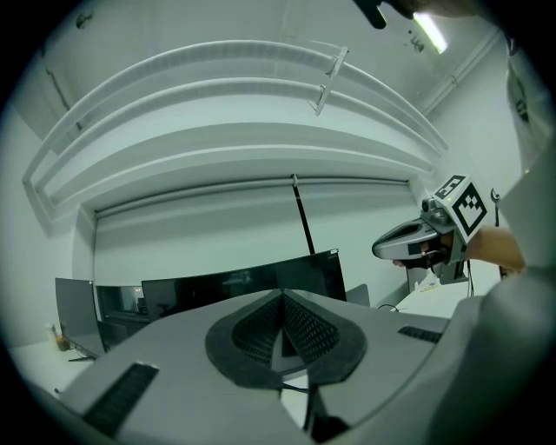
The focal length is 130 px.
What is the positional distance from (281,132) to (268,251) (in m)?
0.791

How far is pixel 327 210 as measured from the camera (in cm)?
96.3

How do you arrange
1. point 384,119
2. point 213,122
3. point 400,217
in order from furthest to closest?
point 400,217 > point 384,119 > point 213,122

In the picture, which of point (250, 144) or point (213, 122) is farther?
point (250, 144)

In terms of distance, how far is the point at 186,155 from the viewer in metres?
0.672

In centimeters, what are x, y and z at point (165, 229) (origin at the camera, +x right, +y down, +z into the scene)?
(-75.0, 3.6, 70.3)

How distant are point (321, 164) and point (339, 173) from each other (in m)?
0.252

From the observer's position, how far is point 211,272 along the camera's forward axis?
692 mm

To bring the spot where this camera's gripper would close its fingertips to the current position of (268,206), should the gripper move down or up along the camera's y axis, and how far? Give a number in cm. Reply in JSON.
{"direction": "up", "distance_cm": 17.0}

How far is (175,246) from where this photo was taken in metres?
0.690

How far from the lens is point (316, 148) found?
0.889 meters

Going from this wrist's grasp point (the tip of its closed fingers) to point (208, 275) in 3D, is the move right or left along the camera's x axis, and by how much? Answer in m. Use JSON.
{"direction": "left", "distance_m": 0.200}

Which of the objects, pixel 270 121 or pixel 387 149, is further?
pixel 387 149

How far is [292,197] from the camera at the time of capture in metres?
0.943

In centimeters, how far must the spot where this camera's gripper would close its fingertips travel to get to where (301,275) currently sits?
27.6

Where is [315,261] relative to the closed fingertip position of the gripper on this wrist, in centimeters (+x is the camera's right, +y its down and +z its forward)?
(10.1, 6.0, 27.0)

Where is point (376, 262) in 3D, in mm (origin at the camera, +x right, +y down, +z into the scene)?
(797, 325, 913)

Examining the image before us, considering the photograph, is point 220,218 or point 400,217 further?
point 400,217

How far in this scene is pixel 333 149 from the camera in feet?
3.011

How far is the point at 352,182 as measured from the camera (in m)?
1.098

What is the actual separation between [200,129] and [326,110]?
3.035 feet

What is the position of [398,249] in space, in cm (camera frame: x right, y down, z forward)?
(18.1, 3.9, 15.8)

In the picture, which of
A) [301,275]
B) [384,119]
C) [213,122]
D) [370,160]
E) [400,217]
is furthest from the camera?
[400,217]

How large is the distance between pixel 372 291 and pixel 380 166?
111.7cm

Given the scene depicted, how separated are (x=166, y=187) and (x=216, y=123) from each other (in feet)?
1.755

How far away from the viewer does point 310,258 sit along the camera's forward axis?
1.243 ft

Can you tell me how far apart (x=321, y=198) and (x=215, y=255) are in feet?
2.796
